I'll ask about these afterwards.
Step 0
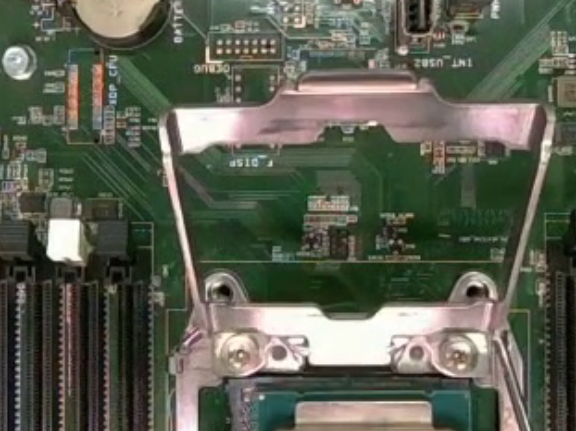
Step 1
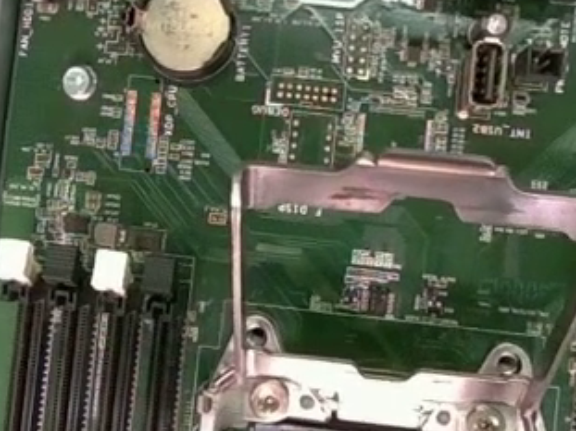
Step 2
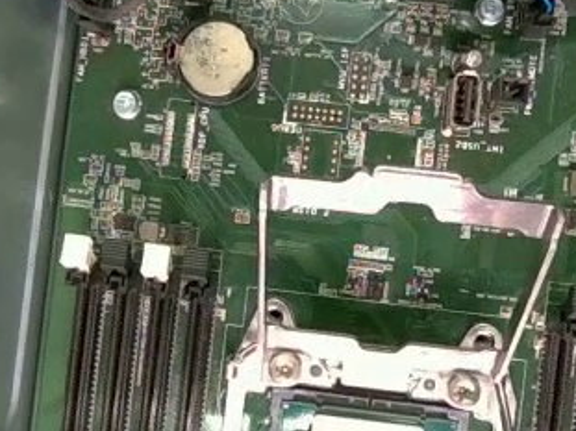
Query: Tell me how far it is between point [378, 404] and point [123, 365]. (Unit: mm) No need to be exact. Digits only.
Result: 68
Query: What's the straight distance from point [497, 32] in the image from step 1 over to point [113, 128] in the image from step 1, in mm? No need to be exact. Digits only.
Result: 86
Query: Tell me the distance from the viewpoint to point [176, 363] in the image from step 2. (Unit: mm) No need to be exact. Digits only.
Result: 198
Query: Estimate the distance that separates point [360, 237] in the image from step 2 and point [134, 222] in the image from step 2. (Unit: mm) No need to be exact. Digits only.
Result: 61
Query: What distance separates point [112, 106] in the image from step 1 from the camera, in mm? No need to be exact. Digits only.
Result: 166
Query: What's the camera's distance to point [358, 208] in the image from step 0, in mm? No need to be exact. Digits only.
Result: 162
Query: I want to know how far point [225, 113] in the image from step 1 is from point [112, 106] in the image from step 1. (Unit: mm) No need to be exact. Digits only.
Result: 26
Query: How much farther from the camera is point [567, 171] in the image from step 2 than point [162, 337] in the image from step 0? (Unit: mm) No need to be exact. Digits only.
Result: 28
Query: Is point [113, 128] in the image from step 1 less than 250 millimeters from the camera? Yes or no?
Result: yes
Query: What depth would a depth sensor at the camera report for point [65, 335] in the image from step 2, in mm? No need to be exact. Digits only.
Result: 200
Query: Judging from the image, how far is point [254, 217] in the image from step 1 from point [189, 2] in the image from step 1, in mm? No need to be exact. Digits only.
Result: 50
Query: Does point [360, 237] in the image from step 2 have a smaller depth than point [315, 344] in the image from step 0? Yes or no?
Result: no
